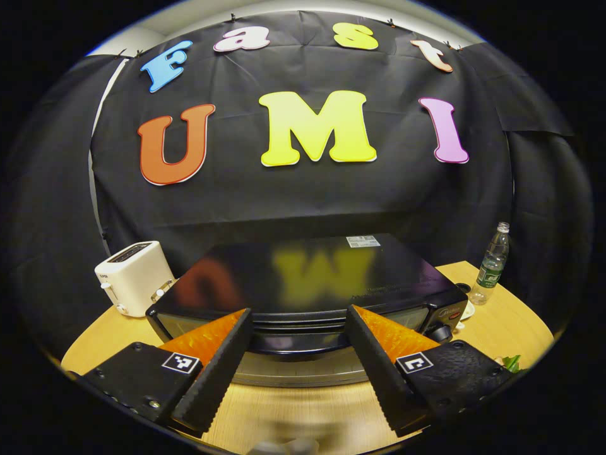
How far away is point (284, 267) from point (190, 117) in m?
0.643

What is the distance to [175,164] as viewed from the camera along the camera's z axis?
1.731ft

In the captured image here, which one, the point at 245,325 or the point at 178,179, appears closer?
the point at 245,325

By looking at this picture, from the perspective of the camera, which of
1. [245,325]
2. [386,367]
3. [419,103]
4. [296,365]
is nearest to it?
[386,367]

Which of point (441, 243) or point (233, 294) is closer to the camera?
point (233, 294)

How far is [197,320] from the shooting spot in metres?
0.147

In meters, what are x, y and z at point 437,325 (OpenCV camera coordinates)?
(0.136, 0.112, 0.147)

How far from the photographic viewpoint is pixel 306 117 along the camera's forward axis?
0.525 meters

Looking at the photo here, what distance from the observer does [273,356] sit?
12.5 centimetres

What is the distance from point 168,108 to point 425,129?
911 mm

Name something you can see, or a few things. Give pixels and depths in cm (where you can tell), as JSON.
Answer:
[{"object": "bottle", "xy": [491, 264]}, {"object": "closed electric oven", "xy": [305, 290], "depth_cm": 19.2}, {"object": "toaster", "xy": [131, 277]}]

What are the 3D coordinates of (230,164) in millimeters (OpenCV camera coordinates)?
(-212, -211, 541)

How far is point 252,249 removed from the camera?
0.308m

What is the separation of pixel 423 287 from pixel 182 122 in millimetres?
781

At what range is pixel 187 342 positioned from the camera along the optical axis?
83mm

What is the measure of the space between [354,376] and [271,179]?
542 millimetres

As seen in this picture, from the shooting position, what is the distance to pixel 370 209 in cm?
57.3

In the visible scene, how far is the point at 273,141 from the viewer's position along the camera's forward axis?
1.754ft
